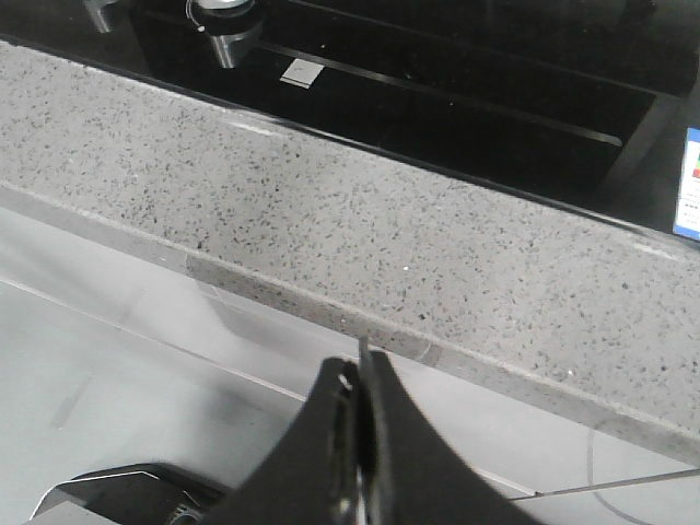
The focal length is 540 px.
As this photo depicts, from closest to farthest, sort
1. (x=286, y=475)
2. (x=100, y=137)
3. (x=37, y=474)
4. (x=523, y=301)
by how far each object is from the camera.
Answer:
(x=286, y=475)
(x=523, y=301)
(x=100, y=137)
(x=37, y=474)

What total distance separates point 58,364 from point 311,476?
3.855 feet

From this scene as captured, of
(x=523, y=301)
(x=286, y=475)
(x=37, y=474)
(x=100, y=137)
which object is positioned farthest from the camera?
(x=37, y=474)

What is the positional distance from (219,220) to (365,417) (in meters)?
0.20

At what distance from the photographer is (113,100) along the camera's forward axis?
1.019ft

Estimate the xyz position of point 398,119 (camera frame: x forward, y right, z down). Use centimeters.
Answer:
(29.4, 2.8, -7.1)

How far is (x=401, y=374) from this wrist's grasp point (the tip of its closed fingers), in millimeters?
197

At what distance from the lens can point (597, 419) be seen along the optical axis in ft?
0.79

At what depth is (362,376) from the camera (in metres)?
0.10

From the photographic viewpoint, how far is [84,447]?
1.01 metres

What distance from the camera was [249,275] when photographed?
0.854ft

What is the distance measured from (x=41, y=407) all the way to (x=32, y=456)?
0.294 ft

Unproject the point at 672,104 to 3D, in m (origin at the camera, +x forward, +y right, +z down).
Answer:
(0.294, 0.176, -0.079)

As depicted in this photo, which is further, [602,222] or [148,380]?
[148,380]

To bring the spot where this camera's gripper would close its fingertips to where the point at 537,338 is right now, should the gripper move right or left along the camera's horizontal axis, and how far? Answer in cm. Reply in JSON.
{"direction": "right", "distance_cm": 8.3}

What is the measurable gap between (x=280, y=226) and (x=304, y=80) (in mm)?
94

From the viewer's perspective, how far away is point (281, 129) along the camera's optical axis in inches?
11.75

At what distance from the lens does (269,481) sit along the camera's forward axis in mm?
70

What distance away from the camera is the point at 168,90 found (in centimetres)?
31.2

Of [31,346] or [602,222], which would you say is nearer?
[602,222]

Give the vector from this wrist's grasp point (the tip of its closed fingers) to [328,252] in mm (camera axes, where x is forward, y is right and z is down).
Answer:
(148, -12, -31)

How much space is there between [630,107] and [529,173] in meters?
0.07

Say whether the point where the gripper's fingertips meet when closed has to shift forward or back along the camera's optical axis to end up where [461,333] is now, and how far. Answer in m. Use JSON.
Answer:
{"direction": "forward", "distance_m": 0.129}

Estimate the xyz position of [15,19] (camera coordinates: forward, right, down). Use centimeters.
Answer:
(33.8, -20.6, -14.4)

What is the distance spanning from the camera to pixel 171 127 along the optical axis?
0.30m

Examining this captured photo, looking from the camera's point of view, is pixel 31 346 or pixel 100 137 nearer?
pixel 100 137

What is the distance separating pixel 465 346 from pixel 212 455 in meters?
0.88
